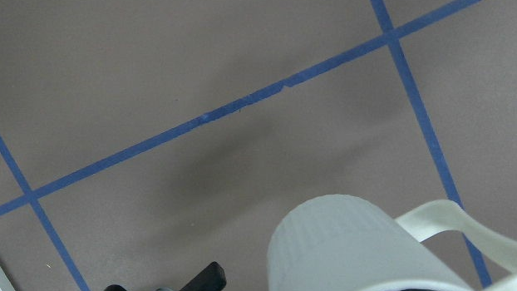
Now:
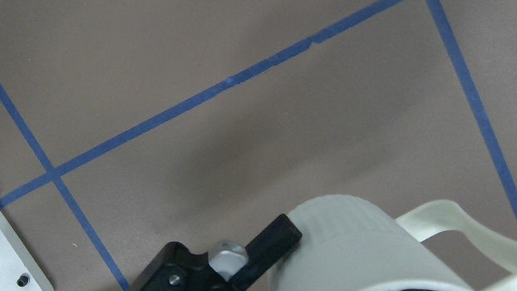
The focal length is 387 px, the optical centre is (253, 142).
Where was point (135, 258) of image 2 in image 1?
[106, 281]
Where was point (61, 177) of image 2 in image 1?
[39, 200]
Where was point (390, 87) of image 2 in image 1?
[356, 131]
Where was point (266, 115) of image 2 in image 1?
[239, 150]
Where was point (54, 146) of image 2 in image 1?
[33, 170]
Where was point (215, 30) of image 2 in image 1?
[193, 69]
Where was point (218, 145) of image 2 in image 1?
[192, 176]
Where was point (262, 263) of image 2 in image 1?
moved
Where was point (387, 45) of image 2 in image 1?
[354, 92]
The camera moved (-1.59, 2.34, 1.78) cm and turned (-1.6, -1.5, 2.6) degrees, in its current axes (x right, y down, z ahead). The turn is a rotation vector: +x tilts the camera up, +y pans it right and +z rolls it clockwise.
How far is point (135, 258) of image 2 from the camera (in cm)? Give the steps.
Same point in image 1: (106, 281)
Lens distortion: small
With the camera's turn undone = (106, 281) rotated by (1.6, 1.5, -2.6) degrees = (125, 274)
Shift in y = 274 − 258 = 16 px
Pixels from centre = 274 − 142 = 132 px
Depth = (focal length × move down − pixels from centre × move ahead) / shift = (387 × 2.34 − 132 × 1.78) / 16 = (905.58 − 234.96) / 16 = 670.62 / 16 = 41.9 cm
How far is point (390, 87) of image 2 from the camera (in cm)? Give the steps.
Same point in image 1: (356, 131)
Lens distortion: small
With the camera's turn undone = (356, 131) rotated by (1.6, 1.5, -2.6) degrees = (366, 115)
Shift in y = 115 − 87 = 28 px
Pixels from centre = 115 − 142 = -27 px
Depth = (focal length × move down − pixels from centre × move ahead) / shift = (387 × 2.34 − (-27) × 1.78) / 28 = (905.58 − (-48.06)) / 28 = 953.64 / 28 = 34.1 cm
